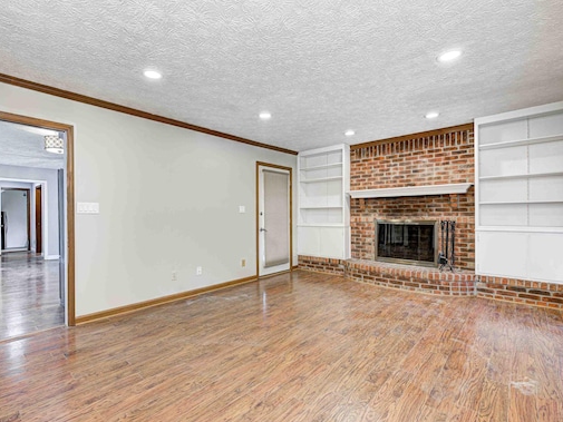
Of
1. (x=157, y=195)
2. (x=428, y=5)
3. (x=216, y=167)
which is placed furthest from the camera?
(x=216, y=167)

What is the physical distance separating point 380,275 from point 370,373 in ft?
9.69

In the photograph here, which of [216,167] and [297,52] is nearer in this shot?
[297,52]

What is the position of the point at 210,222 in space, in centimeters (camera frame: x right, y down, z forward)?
(-110, 17, 466)

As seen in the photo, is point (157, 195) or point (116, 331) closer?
point (116, 331)

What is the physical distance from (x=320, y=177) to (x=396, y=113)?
93.0 inches

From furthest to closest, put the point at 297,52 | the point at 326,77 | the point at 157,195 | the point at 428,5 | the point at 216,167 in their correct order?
1. the point at 216,167
2. the point at 157,195
3. the point at 326,77
4. the point at 297,52
5. the point at 428,5

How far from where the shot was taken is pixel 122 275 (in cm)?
356

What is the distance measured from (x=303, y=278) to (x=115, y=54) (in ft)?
14.3

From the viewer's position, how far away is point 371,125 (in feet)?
15.2

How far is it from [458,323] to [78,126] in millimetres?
4592

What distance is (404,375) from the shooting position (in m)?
2.30

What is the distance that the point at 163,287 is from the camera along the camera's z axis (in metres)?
3.99

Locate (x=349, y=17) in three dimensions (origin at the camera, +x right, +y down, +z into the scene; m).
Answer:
(0.43, -1.26, 2.08)

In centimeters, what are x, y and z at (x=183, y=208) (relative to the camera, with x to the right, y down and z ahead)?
(-139, -3, 428)

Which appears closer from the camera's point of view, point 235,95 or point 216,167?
point 235,95

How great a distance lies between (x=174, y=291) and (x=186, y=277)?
10.1 inches

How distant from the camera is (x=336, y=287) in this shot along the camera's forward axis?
4922mm

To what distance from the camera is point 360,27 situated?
2.19 meters

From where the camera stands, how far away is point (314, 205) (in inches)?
250

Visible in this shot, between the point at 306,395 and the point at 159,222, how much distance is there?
285cm

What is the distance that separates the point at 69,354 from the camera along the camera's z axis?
2486 mm

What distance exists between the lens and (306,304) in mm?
4031
